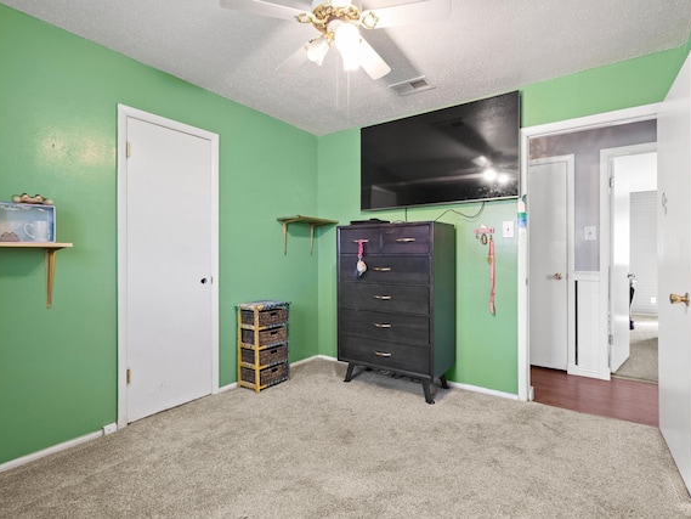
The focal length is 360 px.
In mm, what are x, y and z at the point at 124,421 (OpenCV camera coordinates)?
(-1404, 1029, 2342)

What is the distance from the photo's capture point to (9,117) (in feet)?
6.32

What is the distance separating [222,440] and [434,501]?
4.10 ft

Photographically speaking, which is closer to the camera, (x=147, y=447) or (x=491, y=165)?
(x=147, y=447)

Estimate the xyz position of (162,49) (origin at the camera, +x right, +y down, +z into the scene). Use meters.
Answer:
(-1.13, -1.30, 2.26)

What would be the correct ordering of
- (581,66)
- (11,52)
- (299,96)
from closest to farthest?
(11,52) → (581,66) → (299,96)

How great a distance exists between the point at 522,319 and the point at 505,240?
2.04 ft

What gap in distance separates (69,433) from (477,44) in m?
3.31

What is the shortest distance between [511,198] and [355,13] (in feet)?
5.95

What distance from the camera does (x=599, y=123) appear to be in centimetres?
242

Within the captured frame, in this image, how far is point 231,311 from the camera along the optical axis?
9.89 feet

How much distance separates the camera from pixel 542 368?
3.55 m

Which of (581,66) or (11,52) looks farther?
(581,66)

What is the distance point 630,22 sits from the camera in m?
1.92

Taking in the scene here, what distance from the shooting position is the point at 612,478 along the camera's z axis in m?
1.72

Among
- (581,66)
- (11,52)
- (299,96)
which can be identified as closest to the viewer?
(11,52)

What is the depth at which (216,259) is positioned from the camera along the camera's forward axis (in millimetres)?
2877

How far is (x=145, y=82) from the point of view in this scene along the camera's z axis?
245 centimetres

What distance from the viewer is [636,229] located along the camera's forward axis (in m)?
6.76

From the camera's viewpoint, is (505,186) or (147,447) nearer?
(147,447)

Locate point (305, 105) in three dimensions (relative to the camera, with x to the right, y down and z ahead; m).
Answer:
(-0.34, -1.32, 3.08)

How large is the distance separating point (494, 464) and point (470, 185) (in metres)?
1.98

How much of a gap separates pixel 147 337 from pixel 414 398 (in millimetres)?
1963
